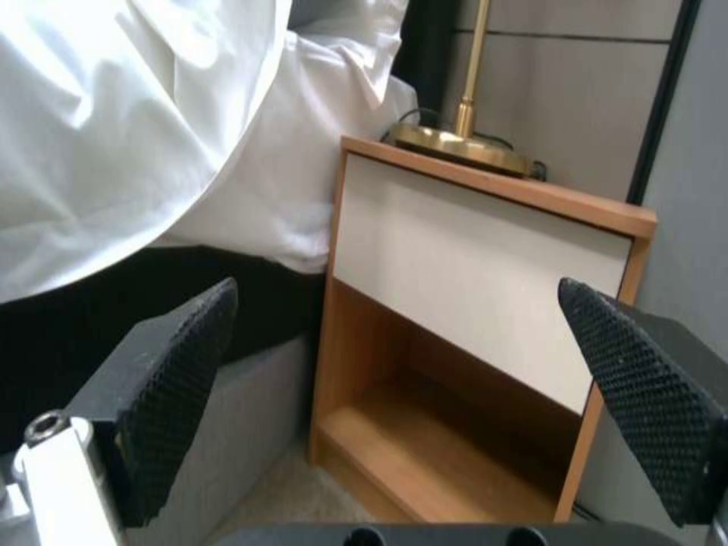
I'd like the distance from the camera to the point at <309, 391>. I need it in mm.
689mm
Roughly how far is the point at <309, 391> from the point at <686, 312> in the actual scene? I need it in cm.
62.3cm
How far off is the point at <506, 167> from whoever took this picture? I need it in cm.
48.2cm
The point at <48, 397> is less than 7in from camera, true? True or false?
false
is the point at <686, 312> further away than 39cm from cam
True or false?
true
